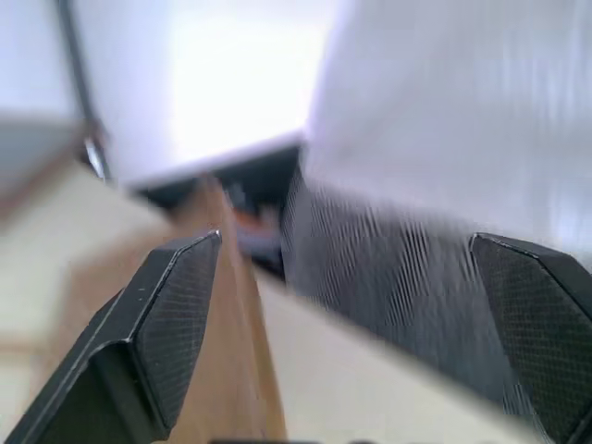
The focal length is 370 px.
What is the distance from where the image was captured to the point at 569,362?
66 millimetres

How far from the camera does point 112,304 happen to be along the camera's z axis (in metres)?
0.066

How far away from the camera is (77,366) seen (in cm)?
5.5

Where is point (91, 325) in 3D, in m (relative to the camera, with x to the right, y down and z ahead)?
(-0.035, 0.018, 0.062)

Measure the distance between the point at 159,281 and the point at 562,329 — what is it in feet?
0.247

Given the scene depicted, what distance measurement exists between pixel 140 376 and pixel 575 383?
78mm

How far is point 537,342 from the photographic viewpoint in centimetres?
7.4

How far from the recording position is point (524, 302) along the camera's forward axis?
79mm

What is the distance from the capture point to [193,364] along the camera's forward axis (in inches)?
3.20

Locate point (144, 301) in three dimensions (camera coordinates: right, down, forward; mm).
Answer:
(-26, 14, 64)

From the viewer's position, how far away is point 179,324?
0.243ft

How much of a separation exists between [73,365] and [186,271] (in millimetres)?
28

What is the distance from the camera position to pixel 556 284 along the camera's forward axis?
0.068 metres

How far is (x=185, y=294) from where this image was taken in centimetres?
7.7

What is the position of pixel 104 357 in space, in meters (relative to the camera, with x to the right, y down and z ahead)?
(-0.029, 0.021, 0.056)
